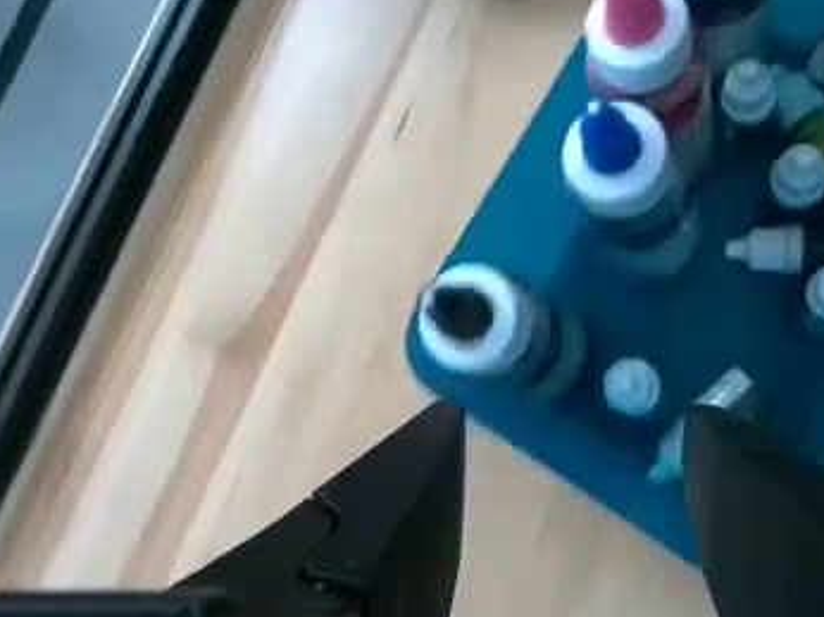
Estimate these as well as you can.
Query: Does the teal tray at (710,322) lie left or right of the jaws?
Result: right
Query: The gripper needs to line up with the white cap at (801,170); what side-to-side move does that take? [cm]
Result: 7.7 cm to the right
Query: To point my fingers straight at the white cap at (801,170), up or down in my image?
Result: up
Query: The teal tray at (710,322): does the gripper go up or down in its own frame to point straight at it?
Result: down
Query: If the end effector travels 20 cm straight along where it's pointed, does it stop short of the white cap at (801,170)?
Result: no
